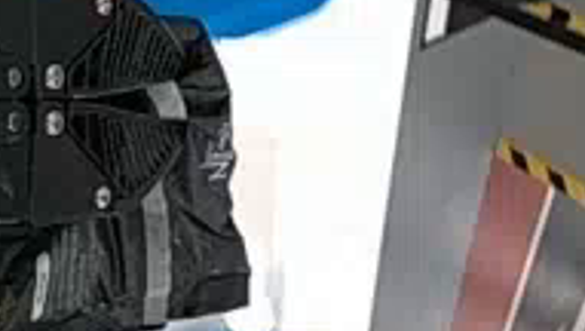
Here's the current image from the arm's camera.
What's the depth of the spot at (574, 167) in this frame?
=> I'd estimate 256.1 centimeters.
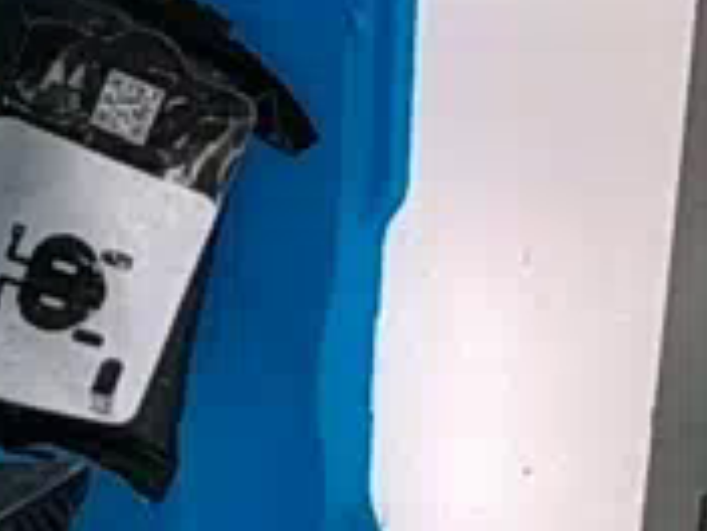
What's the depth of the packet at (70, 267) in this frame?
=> I'd estimate 20.7 centimeters.
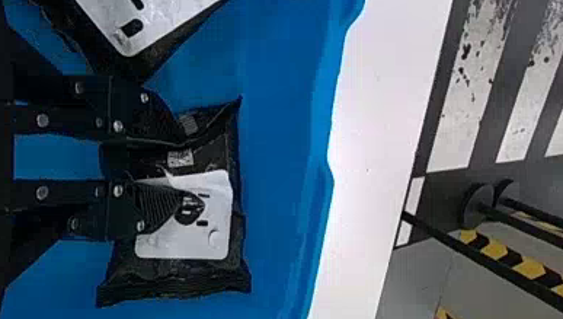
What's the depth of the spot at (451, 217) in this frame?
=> I'd estimate 187.2 centimeters.
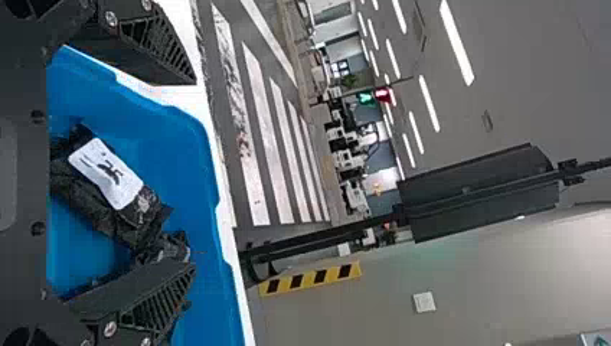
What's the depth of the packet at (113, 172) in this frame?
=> I'd estimate 30.8 centimeters.
